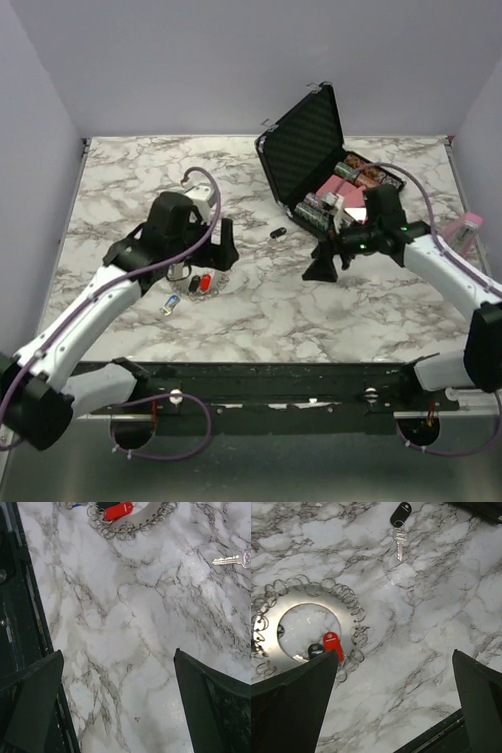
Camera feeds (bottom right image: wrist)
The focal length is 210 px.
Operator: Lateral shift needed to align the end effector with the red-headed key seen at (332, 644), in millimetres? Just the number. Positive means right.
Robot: -97
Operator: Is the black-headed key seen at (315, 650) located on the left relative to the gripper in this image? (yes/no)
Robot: Yes
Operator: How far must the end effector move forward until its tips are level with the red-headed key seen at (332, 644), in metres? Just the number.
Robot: 0.095
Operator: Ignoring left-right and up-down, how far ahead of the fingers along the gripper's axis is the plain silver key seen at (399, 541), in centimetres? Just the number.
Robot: 24.3
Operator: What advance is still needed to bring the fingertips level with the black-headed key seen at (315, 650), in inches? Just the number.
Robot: 3.3
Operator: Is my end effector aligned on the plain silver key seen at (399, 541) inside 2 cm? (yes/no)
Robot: No
